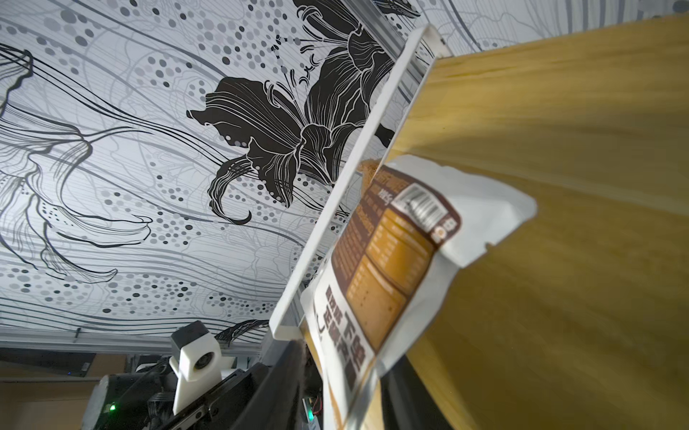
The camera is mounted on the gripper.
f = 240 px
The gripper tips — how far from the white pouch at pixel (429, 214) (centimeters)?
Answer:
6.0
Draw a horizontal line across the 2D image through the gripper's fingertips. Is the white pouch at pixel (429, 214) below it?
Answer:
no
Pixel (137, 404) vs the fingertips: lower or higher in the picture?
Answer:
lower
